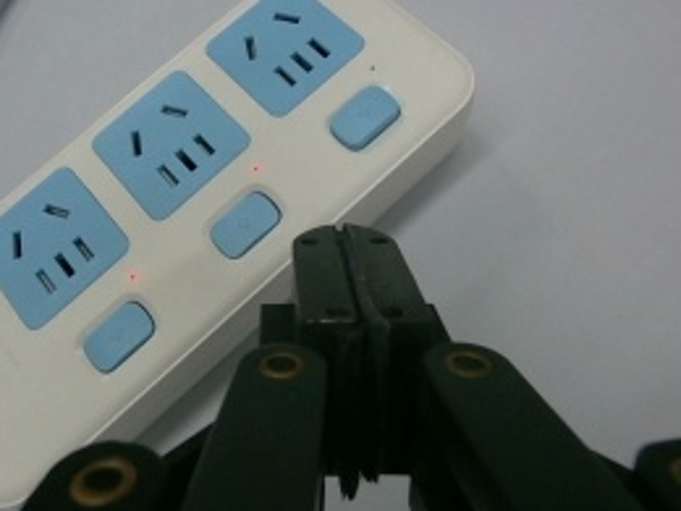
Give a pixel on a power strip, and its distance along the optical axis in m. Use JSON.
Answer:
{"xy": [187, 218], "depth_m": 0.146}

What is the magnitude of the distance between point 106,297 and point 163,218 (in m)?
0.025

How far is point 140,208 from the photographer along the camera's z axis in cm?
14.8

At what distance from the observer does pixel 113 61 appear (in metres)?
0.197

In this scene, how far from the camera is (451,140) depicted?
6.49 inches

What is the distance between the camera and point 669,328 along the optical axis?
0.529ft

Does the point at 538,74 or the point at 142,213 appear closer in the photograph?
the point at 142,213

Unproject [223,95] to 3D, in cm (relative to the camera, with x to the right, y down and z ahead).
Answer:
(-3.3, -4.5, 15.5)

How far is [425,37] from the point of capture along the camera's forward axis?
0.157 m

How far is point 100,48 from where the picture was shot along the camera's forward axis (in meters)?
0.200

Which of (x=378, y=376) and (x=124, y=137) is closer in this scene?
(x=378, y=376)

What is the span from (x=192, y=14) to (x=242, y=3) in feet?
0.150

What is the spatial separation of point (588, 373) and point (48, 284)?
14.5cm

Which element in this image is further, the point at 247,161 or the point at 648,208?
the point at 648,208

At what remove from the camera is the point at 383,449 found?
8.2 cm

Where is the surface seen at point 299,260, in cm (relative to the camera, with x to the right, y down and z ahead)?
(-0.7, 0.1, 10.1)

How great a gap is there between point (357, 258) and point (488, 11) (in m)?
0.131

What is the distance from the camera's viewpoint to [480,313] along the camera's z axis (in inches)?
6.50
